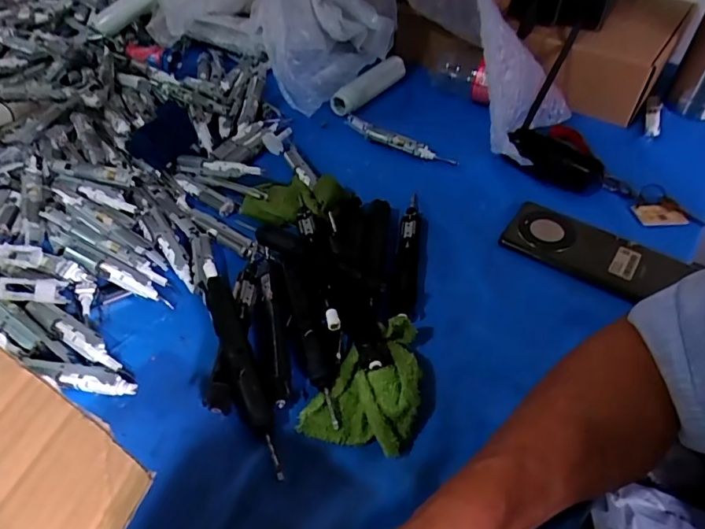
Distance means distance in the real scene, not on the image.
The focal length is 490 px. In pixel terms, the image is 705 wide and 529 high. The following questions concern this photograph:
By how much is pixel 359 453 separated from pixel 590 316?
0.23 m

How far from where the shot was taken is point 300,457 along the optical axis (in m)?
0.34

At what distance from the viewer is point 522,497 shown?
0.28m

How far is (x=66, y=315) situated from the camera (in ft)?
1.35

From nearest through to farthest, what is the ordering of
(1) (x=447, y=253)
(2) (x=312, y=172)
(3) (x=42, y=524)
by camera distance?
1. (3) (x=42, y=524)
2. (1) (x=447, y=253)
3. (2) (x=312, y=172)

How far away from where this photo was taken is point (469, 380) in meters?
0.39

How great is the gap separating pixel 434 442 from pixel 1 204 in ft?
1.61

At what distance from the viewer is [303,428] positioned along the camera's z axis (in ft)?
1.17

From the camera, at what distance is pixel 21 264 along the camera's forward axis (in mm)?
429

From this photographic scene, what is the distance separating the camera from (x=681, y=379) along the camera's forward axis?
0.30 m

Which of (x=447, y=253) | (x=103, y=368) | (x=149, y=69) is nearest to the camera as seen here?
(x=103, y=368)

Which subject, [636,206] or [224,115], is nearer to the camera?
[636,206]

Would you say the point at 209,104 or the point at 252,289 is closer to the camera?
the point at 252,289

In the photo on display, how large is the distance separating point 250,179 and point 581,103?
0.51m

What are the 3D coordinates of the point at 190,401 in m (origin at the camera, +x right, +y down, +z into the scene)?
(-0.124, 0.105, 0.377)

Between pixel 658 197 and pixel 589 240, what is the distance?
11.5cm

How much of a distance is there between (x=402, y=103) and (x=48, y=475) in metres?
0.61

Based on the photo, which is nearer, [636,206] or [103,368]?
[103,368]

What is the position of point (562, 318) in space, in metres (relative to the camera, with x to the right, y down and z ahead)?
(0.184, 0.047, 0.433)

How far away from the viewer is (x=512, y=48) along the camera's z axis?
0.54m

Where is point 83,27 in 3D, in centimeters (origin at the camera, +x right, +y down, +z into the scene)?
(-42.5, -37.5, 78.0)

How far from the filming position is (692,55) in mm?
629

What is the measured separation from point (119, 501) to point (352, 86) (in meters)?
0.56
